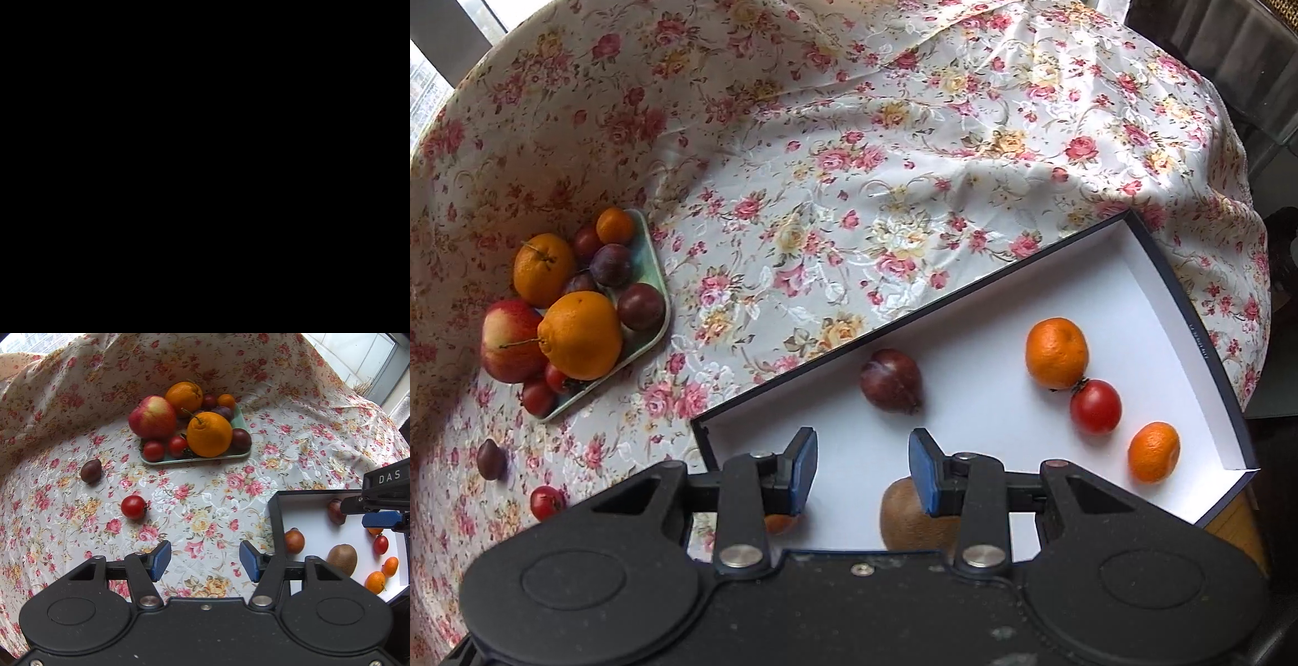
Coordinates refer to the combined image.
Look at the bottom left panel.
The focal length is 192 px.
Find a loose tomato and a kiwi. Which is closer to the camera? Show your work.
Loose tomato: at (133, 507), depth ≈ 23.7 cm
Kiwi: at (342, 559), depth ≈ 20.0 cm
Compare the depths: 20.0 < 23.7
Closer to the camera: kiwi
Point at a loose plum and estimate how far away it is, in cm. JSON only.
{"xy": [91, 471], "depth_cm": 25.9}
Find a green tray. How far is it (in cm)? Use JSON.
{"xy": [240, 417], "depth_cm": 33.0}
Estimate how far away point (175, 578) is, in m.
0.227
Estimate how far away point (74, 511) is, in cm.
25.4
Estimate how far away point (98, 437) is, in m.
0.310
